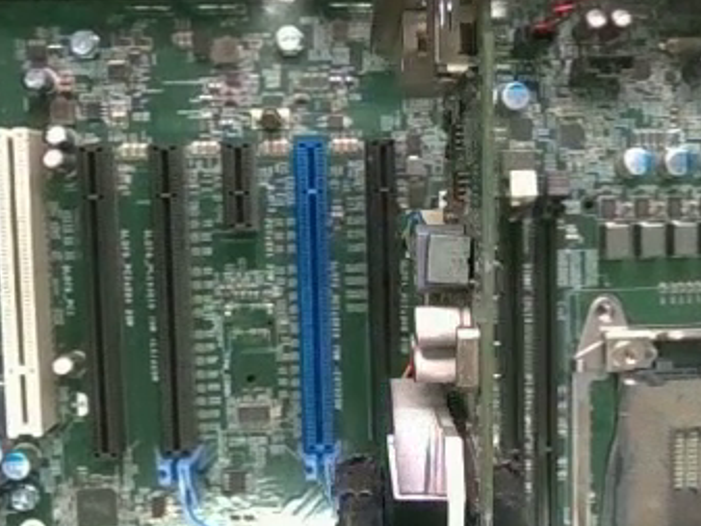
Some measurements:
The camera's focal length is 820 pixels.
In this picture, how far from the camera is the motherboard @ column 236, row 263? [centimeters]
It's roughly 24.1 cm from the lens.
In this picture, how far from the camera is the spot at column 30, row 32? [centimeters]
It's roughly 23.4 cm from the lens.
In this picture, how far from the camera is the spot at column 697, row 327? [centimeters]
It's roughly 24.5 cm from the lens.
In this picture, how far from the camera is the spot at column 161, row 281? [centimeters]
It's roughly 23.9 cm from the lens.
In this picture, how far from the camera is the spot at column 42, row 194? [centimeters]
It's roughly 23.4 cm from the lens.
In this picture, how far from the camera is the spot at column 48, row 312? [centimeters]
It's roughly 23.6 cm from the lens.
